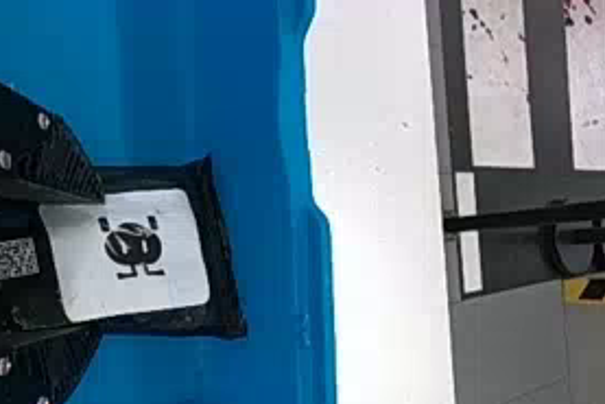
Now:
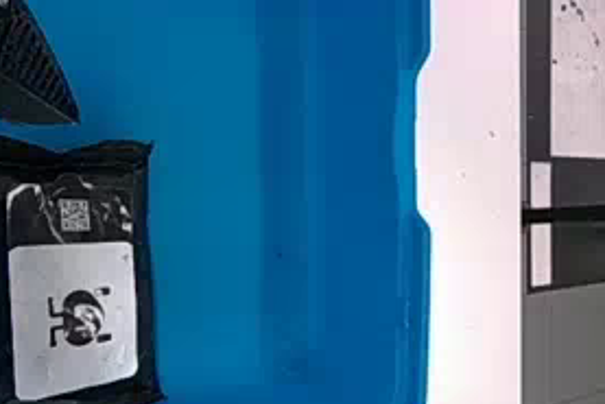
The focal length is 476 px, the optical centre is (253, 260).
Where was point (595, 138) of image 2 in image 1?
[510, 149]
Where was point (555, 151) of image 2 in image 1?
[477, 162]
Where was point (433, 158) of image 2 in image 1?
[341, 149]
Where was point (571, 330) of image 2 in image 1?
[503, 334]
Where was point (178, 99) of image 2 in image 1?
[11, 72]
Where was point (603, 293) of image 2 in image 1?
[530, 296]
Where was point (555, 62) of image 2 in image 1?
[470, 77]
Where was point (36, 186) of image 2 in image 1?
out of view
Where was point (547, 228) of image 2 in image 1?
[474, 235]
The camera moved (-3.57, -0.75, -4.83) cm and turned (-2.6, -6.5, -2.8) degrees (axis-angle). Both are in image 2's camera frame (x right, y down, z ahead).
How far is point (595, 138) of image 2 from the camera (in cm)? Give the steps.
In image 1: (510, 149)
Lens distortion: small
Corrected for the turn = (510, 149) rotated by (2.6, 6.5, 2.8) degrees = (595, 132)
Disparity in y = 132 - 138 = -6 px, too small to triangulate
Estimated depth ≈ 166.2 cm
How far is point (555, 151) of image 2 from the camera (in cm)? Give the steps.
In image 1: (477, 162)
Lens distortion: small
Corrected for the turn = (477, 162) rotated by (2.6, 6.5, 2.8) degrees = (555, 145)
Disparity in y = 145 - 151 = -6 px, too small to triangulate
Estimated depth ≈ 157.2 cm
